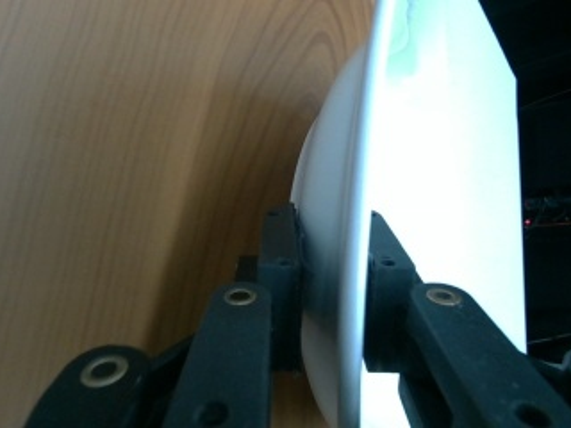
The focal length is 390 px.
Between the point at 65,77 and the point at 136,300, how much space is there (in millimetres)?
76

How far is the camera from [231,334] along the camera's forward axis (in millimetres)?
62

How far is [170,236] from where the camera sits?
14.2 centimetres

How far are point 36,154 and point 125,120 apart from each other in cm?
3.2

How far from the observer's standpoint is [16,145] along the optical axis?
111 millimetres

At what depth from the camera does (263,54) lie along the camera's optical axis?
0.188 metres

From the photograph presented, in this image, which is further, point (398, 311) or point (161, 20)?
point (161, 20)

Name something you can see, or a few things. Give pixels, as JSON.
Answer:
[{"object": "white plate", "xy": [427, 179]}]

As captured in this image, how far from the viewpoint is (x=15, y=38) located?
4.47 inches

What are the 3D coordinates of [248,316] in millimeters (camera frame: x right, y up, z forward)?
(-6, -17, 66)

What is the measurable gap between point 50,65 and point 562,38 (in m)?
1.480

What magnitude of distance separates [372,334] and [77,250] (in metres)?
0.092

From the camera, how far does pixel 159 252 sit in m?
0.138

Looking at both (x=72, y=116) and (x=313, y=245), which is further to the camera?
(x=72, y=116)

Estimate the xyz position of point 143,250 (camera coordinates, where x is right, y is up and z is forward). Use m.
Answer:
(-0.049, -0.013, 0.134)

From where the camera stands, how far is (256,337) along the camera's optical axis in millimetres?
61

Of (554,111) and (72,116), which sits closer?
(72,116)

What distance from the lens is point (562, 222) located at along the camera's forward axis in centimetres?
150.7
